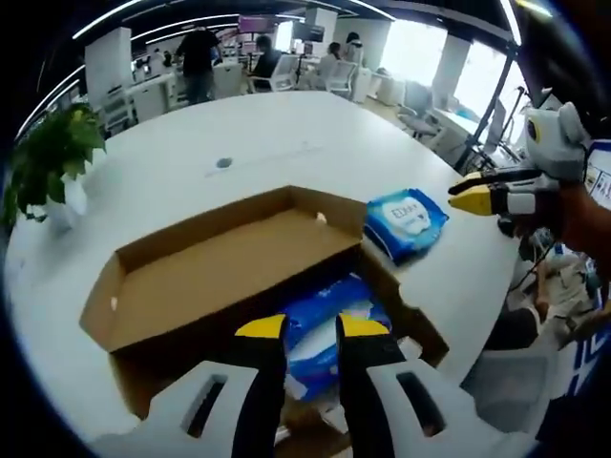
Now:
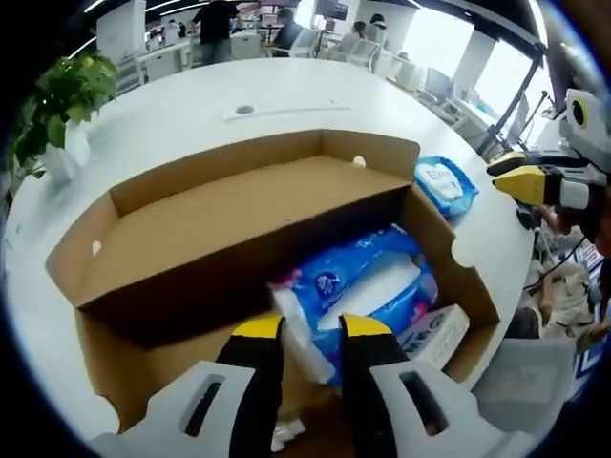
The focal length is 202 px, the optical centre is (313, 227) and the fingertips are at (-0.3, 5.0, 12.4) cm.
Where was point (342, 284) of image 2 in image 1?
[303, 328]
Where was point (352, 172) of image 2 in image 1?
[315, 230]
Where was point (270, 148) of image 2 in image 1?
[247, 209]
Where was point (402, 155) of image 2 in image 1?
[353, 214]
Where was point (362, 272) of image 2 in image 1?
[320, 317]
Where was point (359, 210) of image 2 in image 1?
[318, 268]
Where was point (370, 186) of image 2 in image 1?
[327, 248]
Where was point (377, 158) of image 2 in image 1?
[334, 217]
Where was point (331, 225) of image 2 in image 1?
[296, 282]
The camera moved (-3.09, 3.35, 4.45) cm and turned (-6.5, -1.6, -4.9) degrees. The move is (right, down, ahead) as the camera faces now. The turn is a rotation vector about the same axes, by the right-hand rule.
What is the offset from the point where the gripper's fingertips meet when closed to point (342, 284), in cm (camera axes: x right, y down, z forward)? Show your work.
Match in image 1: (303, 328)
Lens distortion: too large to triangulate
Depth by eye ≈ 13.7 cm
Right of the camera ≈ 2.1 cm
Down from the camera ≈ 4.1 cm
Offset = (right, down, depth) - fingertips = (2.1, 4.1, 13.7) - (-0.3, 5.0, 12.4) = (2.4, -0.9, 1.3) cm
Is that point where the fingertips would close? maybe
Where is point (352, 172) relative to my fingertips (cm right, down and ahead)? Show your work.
Match in image 1: (315, 230)
Lens distortion: too large to triangulate
Depth by eye ≈ 19.3 cm
Right of the camera ≈ 4.0 cm
Down from the camera ≈ -5.5 cm
Offset = (right, down, depth) - fingertips = (4.0, -5.5, 19.3) - (-0.3, 5.0, 12.4) = (4.3, -10.5, 6.9) cm
Is that point where the fingertips would close? no
